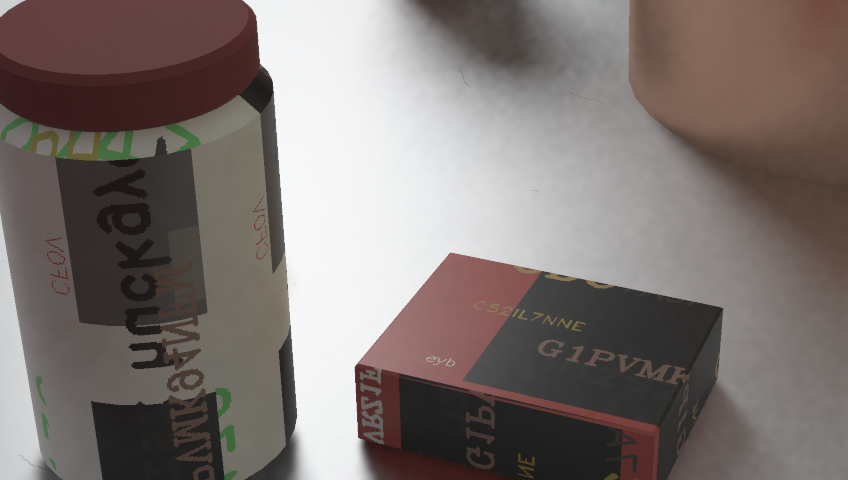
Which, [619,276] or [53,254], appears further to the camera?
[619,276]

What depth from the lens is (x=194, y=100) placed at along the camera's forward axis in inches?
15.77

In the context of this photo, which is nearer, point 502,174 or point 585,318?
point 585,318

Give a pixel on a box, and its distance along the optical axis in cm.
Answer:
(539,374), 46.1 cm

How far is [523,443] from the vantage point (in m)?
0.46

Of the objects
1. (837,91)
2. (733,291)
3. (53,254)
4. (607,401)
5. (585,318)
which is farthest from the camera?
(837,91)

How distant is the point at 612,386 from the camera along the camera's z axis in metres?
0.46

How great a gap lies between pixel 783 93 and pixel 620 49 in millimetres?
130

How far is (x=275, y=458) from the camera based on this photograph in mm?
474

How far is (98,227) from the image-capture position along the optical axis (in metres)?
0.41

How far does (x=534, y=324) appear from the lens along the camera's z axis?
483 millimetres

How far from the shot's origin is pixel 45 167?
1.320 feet

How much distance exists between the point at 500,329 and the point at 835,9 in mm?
184

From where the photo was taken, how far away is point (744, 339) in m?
0.52

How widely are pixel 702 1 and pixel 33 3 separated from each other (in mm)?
268

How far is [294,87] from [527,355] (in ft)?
0.84

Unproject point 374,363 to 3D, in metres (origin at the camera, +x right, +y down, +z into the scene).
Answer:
(-0.014, 0.034, 0.467)

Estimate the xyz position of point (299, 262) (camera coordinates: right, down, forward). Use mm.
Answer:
(-42, 8, 568)
